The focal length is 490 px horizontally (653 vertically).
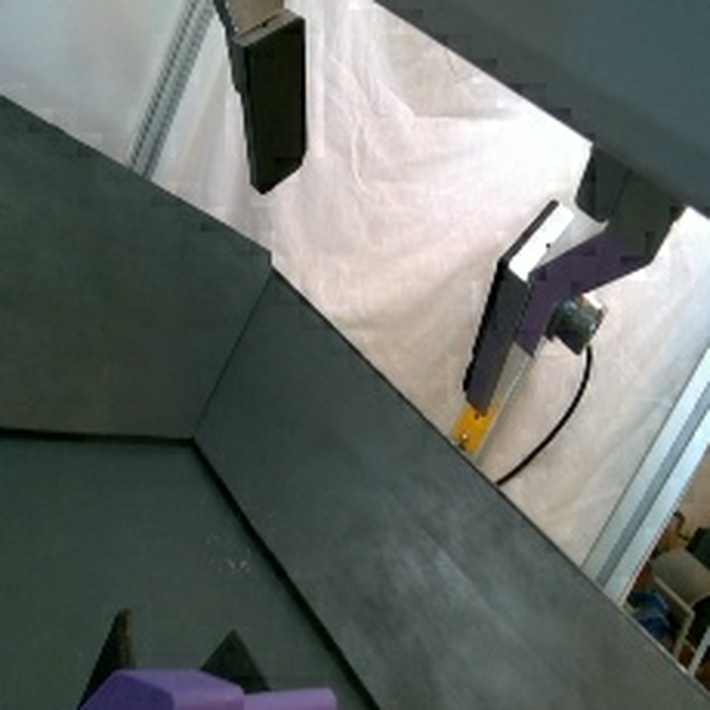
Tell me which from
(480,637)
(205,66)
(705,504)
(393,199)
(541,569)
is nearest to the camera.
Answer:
(480,637)

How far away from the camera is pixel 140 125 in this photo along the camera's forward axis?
95.5 cm

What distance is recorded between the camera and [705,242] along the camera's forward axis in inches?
20.27

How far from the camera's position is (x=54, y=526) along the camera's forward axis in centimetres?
33.0

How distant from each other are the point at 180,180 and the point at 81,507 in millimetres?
690

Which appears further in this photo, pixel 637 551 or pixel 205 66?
pixel 205 66

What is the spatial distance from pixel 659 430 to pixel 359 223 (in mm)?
429

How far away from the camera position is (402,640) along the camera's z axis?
0.411 meters

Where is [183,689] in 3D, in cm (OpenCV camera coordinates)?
(-5.5, 8.1, 15.3)

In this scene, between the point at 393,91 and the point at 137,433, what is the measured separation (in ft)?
1.757

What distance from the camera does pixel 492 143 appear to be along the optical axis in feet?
2.174

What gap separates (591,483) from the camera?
53.6 centimetres

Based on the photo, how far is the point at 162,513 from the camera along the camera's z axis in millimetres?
411

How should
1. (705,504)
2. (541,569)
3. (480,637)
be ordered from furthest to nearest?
(705,504)
(541,569)
(480,637)

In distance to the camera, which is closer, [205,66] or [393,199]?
[393,199]

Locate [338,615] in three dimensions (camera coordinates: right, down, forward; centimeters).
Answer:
(-1.5, 17.1, 42.0)

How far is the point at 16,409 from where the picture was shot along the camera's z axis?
1.199ft

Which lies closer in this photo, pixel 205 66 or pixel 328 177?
pixel 328 177

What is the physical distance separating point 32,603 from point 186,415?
239 mm

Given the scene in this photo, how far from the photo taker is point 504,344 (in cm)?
12.2

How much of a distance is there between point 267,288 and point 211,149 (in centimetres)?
39.1

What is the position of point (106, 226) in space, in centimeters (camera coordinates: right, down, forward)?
(-23.7, -9.2, 45.1)

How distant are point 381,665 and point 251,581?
122mm
